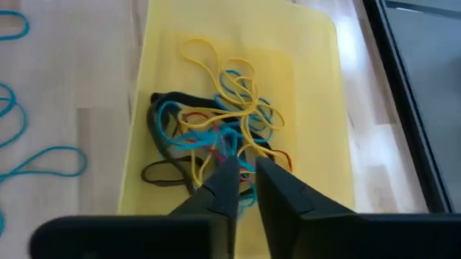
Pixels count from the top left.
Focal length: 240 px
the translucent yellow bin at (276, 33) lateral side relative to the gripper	right
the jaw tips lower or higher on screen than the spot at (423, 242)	higher
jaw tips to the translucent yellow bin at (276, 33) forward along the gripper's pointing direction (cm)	23.3
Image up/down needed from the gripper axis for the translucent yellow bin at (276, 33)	up
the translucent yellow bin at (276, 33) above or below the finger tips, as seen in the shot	above
